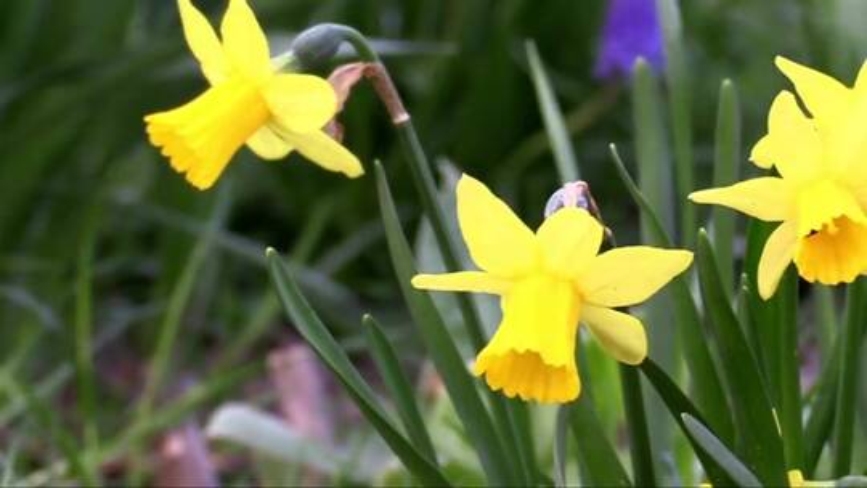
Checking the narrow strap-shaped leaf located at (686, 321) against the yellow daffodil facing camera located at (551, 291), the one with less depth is the yellow daffodil facing camera.
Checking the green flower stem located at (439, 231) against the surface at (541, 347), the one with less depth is the surface at (541, 347).
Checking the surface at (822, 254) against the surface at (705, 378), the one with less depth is the surface at (822, 254).
